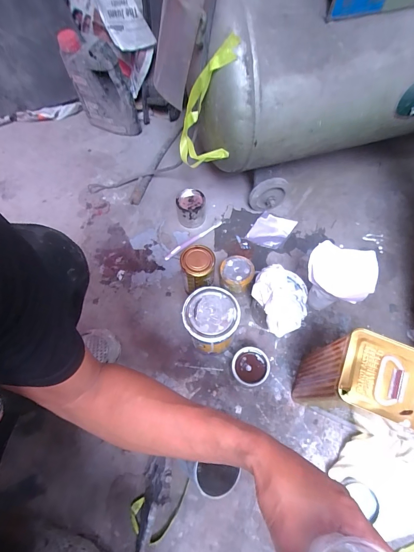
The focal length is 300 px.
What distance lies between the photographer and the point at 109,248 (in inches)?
30.81

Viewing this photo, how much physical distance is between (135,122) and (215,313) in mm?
724

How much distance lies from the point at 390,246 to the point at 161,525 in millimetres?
807

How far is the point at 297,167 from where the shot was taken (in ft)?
2.94

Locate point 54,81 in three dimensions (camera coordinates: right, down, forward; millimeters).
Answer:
(-486, -620, 947)

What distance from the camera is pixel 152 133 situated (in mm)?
999

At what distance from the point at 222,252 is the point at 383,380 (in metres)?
0.47

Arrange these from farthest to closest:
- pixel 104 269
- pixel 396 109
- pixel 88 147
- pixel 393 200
pixel 88 147, pixel 393 200, pixel 104 269, pixel 396 109

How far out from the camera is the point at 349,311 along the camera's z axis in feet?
2.29

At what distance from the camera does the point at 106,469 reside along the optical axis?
22.43 inches

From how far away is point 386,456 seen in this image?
54.2 centimetres

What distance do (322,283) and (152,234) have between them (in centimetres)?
45.5

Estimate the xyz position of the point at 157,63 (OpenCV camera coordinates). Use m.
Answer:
(-0.095, -0.407, 0.572)

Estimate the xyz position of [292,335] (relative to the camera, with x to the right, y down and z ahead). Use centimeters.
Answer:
(19.4, 13.6, 67.5)

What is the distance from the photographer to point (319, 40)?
18.14 inches

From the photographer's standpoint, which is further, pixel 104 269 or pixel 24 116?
pixel 24 116

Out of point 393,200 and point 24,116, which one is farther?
point 24,116

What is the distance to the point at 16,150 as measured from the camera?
0.97 meters

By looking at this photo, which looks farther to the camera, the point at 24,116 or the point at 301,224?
the point at 24,116

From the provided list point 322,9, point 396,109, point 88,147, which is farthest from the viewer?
point 88,147

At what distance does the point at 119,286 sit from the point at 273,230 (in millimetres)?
425

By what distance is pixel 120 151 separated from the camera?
955 mm

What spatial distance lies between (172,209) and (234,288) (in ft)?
1.01
